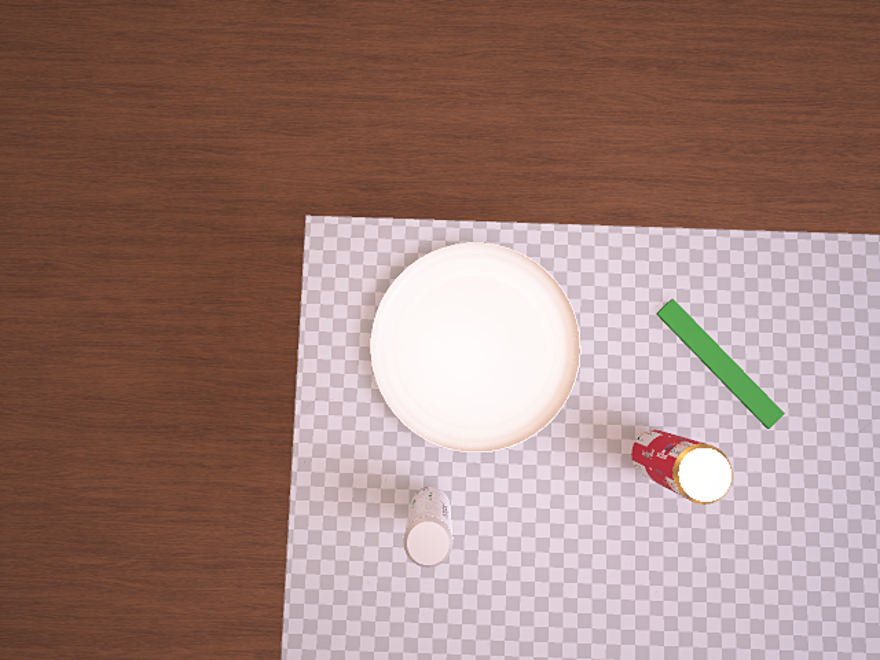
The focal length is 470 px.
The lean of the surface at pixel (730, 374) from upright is 89 deg.
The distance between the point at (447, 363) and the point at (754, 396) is 0.419 m.
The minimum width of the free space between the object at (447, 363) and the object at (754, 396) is 0.117 m.
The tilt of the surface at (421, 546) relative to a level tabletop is 0 deg.
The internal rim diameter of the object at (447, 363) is 0.278 m.
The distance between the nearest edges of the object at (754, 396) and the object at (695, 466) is 0.103 m.
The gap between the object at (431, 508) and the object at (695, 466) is 0.252 m.
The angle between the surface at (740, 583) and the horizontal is 0 deg.
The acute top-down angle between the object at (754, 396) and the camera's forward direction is 45 deg.
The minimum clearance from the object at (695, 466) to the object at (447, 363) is 0.111 m.
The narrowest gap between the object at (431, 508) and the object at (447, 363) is 0.057 m.
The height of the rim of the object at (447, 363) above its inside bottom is 0.020 m.
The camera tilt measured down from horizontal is 86 deg.
